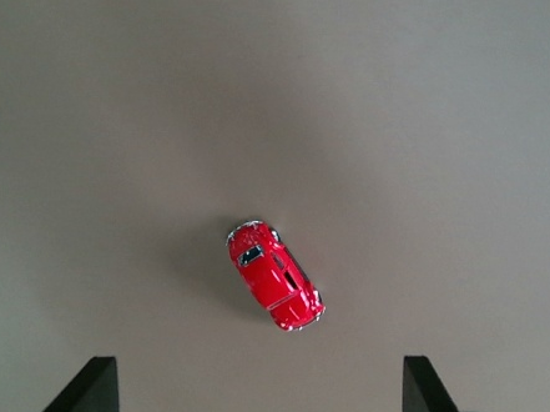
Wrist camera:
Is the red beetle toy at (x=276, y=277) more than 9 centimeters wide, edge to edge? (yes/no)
No.
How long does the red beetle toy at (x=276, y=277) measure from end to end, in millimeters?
109 millimeters end to end.
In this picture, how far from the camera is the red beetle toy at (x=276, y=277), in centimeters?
The camera is 42.0 centimeters from the red beetle toy at (x=276, y=277).
